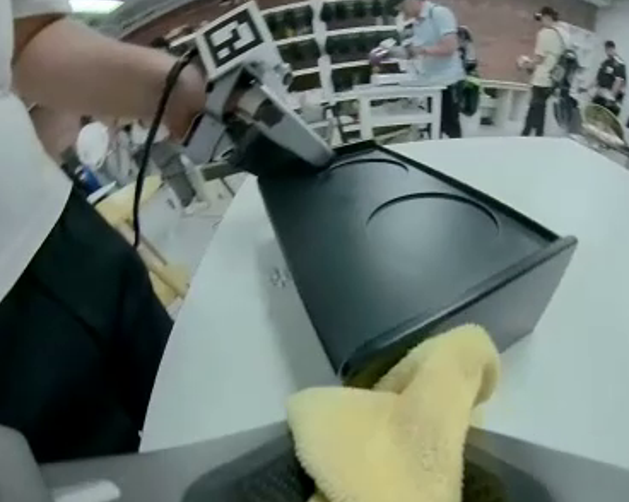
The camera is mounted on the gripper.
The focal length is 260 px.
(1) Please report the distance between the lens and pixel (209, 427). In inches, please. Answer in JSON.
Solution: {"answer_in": 6.1}
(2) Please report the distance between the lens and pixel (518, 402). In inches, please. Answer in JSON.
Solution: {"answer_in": 4.3}
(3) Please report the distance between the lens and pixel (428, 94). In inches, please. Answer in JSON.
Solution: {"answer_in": 63.3}
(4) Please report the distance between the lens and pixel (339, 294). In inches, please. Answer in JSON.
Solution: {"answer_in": 5.4}
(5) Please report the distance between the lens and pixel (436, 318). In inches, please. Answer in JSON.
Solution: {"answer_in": 3.7}
